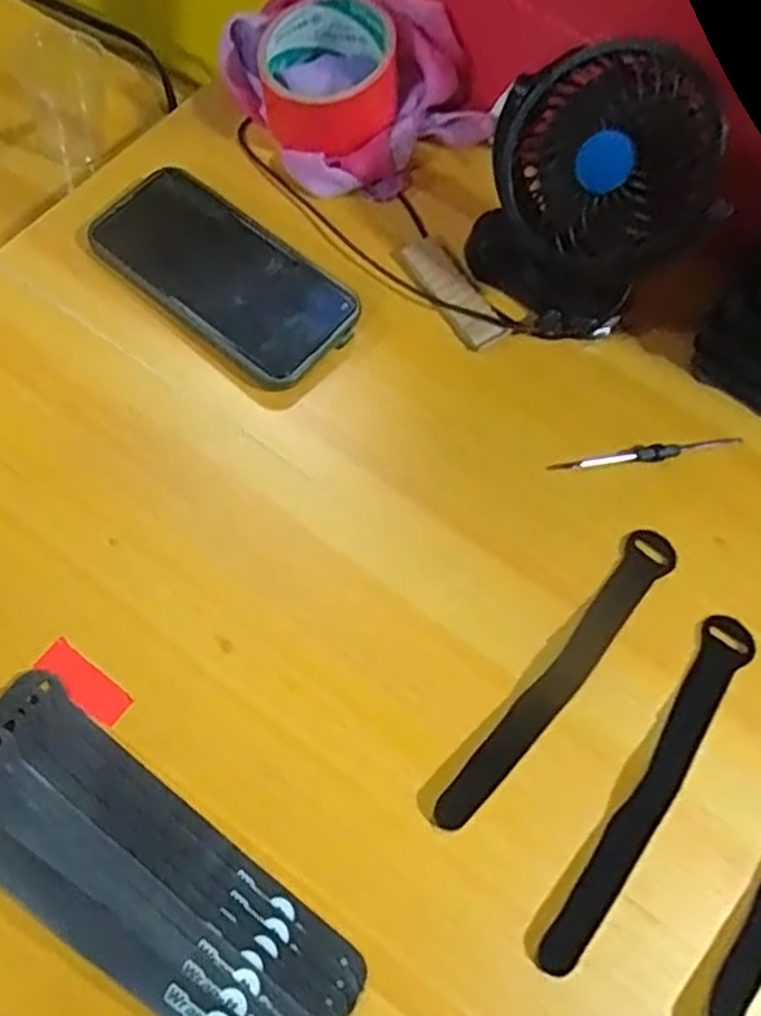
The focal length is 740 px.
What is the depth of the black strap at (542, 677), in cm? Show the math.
Edge pixels: (663, 538), (432, 825)
Physical size ≈ 18.1 cm
Size in the image = √((663 - 432)² + (825 - 538)²) = 368 px
Distance from the camera = focal length · physical size / size in the image = 740 · 18.1 / 368 = 36.4 cm
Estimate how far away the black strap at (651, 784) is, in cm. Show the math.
Edge pixels: (738, 620), (553, 977)
Physical size ≈ 18.8 cm
Size in the image = √((738 - 553)² + (977 - 620)²) = 402 px
Distance from the camera = focal length · physical size / size in the image = 740 · 18.8 / 402 = 34.6 cm
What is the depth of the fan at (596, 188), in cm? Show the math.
Edge pixels: (596, 44), (596, 336)
Physical size ≈ 15.9 cm
Size in the image = 336 - 44 = 292 px
Distance from the camera = focal length · physical size / size in the image = 740 · 15.9 / 292 = 40.3 cm
